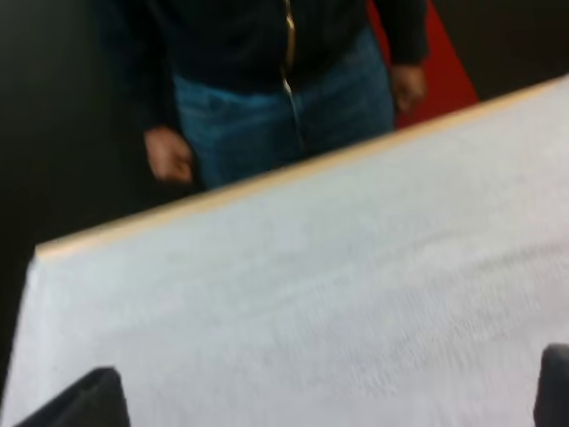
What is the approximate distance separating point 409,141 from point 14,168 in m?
0.70

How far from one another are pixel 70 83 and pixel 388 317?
0.70m

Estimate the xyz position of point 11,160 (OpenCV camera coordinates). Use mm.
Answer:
(-512, -112, 980)

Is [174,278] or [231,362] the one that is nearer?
[231,362]

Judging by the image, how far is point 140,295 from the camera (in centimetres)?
66.9

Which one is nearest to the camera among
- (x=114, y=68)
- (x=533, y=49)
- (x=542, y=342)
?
(x=542, y=342)

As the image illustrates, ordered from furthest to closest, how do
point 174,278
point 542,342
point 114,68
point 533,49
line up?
1. point 533,49
2. point 114,68
3. point 174,278
4. point 542,342

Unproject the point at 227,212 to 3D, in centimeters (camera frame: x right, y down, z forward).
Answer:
(-10.1, -1.6, 79.3)

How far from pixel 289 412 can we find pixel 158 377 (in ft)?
0.48

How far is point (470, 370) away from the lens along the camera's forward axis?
1.588 ft

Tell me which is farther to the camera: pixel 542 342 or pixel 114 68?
pixel 114 68

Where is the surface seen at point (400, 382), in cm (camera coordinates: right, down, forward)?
(9.3, 14.2, 48.5)

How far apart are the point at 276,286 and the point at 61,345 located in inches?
9.74

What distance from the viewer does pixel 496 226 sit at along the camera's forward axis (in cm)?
64.6

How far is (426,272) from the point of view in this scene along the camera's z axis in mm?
604

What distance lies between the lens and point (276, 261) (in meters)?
0.66

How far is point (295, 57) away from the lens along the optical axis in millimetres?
808

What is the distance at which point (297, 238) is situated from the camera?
2.330 feet

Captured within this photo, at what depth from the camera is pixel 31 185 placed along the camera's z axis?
1005 millimetres

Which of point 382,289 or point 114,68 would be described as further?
point 114,68

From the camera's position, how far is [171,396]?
0.52m

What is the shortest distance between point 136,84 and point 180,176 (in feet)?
0.54

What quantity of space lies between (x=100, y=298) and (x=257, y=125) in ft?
1.23
